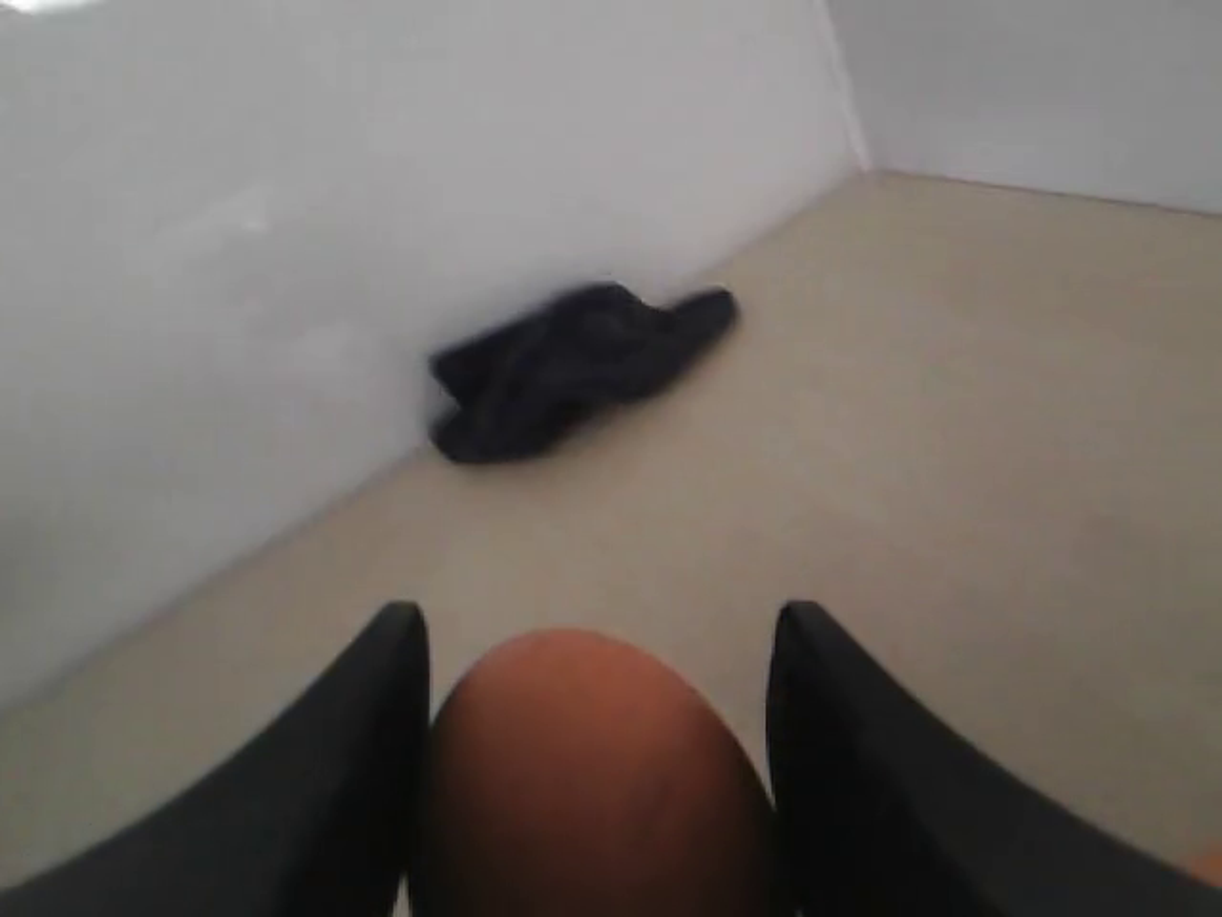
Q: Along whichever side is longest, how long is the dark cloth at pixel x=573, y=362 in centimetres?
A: 22.2 centimetres
